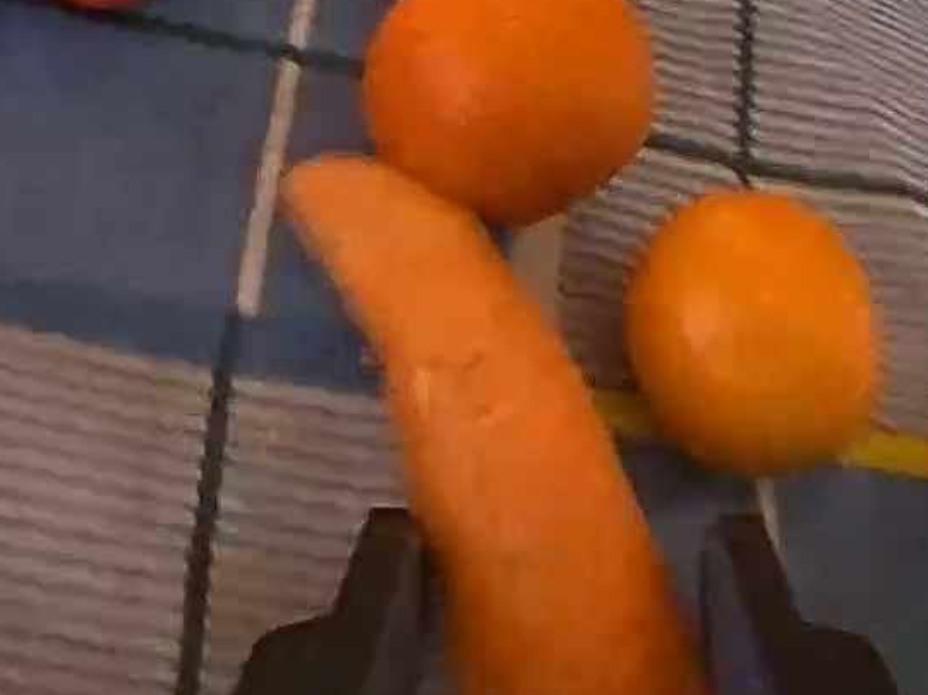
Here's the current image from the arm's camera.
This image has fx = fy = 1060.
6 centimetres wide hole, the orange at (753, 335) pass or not yes
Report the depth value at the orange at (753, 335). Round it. approximately 13 centimetres
